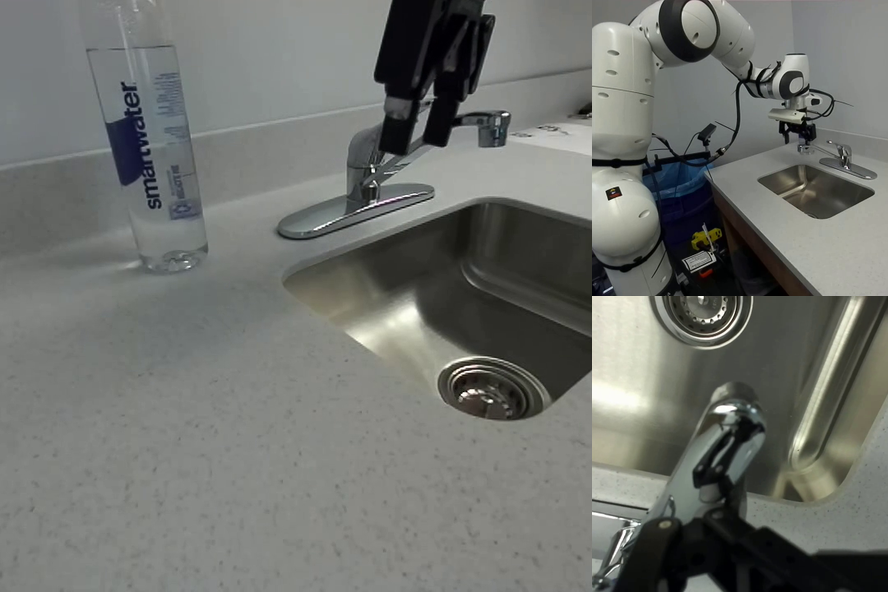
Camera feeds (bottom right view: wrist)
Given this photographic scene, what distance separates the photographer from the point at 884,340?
328mm

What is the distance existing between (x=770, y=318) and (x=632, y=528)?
286mm

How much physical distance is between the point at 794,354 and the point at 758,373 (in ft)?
0.176

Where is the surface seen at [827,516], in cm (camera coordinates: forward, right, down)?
(32.1, 9.5, 8.0)

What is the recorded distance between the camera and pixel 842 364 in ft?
1.249

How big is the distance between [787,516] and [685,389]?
215 millimetres

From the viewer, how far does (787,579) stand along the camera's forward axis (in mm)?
77

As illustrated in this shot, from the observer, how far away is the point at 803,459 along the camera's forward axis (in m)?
0.421

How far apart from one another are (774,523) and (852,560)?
235 mm

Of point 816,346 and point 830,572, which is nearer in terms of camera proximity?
point 830,572

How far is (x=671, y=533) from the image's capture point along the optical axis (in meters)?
0.105

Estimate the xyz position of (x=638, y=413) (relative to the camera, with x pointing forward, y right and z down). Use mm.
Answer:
(413, -134, -41)

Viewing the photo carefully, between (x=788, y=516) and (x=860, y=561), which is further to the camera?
(x=788, y=516)

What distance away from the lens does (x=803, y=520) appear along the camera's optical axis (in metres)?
0.321

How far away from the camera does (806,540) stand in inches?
13.13

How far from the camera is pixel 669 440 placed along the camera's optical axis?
1.369 ft

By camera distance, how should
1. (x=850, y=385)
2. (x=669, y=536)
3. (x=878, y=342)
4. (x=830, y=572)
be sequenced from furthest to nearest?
1. (x=850, y=385)
2. (x=878, y=342)
3. (x=669, y=536)
4. (x=830, y=572)

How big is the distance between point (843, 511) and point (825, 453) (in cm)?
10.1

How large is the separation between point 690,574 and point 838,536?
259 mm

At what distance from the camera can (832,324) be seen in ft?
1.227

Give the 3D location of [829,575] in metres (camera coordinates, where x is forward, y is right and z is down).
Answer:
(0.074, 0.023, 0.033)

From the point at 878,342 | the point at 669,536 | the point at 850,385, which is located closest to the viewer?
the point at 669,536

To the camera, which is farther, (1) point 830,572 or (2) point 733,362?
(2) point 733,362
